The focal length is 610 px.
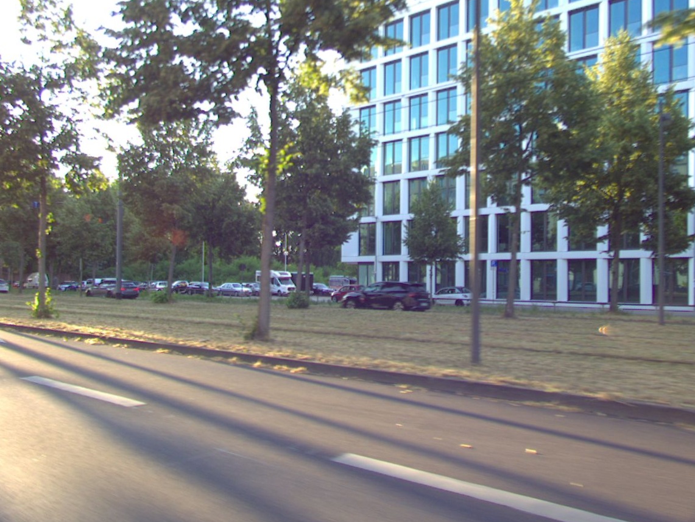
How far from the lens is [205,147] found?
3317 centimetres

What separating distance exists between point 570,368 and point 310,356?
390 cm

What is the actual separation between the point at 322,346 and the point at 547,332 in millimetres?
7736

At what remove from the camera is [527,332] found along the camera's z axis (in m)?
16.0

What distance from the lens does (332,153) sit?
26631 mm

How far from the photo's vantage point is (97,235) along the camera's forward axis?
131 feet

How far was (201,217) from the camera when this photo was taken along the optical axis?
47.7 m

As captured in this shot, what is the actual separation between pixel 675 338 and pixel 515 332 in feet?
12.1

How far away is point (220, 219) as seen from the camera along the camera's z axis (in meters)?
47.2

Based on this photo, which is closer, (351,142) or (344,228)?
(351,142)

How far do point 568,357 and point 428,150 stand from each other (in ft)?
135

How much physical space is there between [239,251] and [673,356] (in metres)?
39.0

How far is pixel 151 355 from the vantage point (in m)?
11.2

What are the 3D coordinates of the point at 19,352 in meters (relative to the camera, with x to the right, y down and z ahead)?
(-6.50, 1.75, 11.85)

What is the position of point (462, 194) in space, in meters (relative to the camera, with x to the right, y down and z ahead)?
(9.00, -5.06, 48.17)

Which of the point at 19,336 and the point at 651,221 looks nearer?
the point at 19,336

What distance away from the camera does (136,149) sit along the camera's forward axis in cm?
3189

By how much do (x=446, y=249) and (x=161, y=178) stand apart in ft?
52.3

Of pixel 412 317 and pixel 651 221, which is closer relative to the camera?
pixel 412 317

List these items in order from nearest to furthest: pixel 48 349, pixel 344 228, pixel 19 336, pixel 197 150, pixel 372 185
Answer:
pixel 48 349 → pixel 19 336 → pixel 372 185 → pixel 197 150 → pixel 344 228

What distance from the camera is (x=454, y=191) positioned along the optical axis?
158ft

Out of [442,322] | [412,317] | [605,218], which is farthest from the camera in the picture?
[605,218]

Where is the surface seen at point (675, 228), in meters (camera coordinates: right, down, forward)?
(14.59, -1.41, 27.47)
